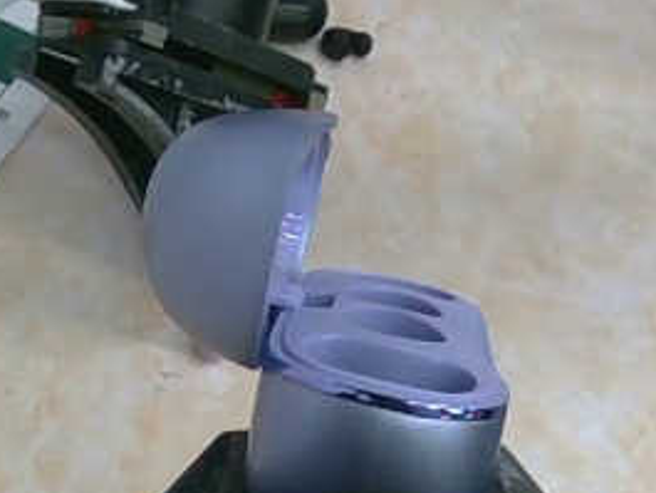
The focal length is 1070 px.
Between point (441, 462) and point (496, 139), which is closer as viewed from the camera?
point (441, 462)

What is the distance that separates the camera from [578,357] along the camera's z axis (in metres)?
0.485

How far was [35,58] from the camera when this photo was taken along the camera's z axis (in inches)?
15.83

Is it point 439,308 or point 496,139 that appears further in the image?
point 496,139

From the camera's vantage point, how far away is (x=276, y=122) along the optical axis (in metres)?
0.140

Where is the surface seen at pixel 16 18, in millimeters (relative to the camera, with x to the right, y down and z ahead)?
(-151, -110, 534)

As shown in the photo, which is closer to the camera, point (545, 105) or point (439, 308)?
point (439, 308)

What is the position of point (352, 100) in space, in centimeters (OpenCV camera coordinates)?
(1.3, -7.4, 55.4)

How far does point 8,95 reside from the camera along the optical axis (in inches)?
19.83

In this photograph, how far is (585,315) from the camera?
502 mm

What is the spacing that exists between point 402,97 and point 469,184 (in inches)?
2.43

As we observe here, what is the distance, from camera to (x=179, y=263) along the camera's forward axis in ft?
0.440

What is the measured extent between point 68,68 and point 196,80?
0.055 m

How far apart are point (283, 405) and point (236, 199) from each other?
3.1cm

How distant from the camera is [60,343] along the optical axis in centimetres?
43.4

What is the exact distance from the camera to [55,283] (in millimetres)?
450

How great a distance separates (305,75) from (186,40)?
0.052 meters

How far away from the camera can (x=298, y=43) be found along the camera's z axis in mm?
568

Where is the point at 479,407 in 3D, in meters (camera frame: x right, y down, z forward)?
(0.015, 0.016, 0.108)

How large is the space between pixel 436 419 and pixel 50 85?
328mm

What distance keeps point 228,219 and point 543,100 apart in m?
0.480
